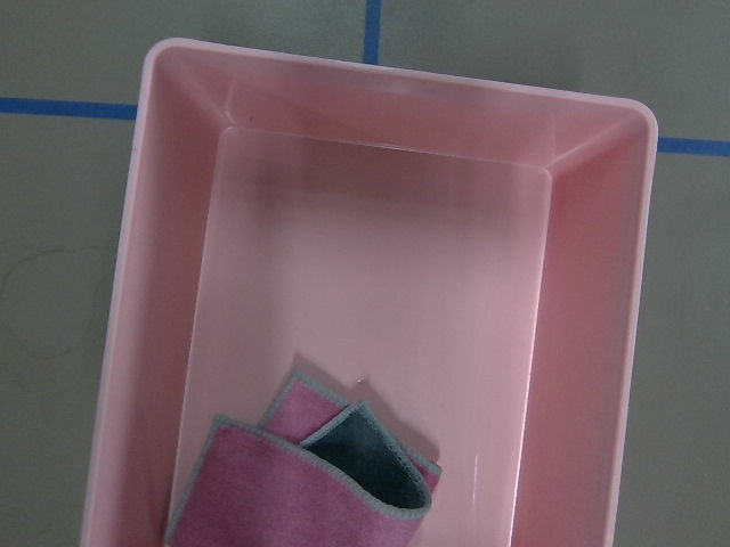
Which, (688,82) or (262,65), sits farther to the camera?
(688,82)

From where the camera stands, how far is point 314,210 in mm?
346

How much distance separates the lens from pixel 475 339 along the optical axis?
0.349 meters

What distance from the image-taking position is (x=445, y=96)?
0.267 meters

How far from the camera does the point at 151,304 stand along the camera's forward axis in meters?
0.274

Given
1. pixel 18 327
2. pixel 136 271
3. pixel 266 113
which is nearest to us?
pixel 136 271

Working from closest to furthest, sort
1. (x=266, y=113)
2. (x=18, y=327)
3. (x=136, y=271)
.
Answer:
(x=136, y=271) < (x=266, y=113) < (x=18, y=327)

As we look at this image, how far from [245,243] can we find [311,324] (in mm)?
68

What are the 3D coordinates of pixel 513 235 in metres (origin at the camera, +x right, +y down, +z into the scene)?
(0.098, -0.024, 0.351)

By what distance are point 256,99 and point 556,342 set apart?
22.9cm

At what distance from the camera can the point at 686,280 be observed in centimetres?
35.6

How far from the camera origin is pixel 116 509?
0.263 m

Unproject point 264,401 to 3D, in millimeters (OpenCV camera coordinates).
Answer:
(-67, 85, 345)

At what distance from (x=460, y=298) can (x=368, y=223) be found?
78 millimetres

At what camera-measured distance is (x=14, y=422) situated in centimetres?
34.0

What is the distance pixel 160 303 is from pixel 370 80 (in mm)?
161

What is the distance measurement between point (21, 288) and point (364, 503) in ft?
0.840

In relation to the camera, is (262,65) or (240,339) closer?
(262,65)

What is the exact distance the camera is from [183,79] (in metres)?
0.268

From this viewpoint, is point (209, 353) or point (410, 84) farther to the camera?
point (209, 353)

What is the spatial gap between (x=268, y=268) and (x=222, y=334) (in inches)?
2.06

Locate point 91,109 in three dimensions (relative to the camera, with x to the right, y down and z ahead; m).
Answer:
(-0.179, -0.106, 0.344)

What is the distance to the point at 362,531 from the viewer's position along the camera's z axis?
298mm
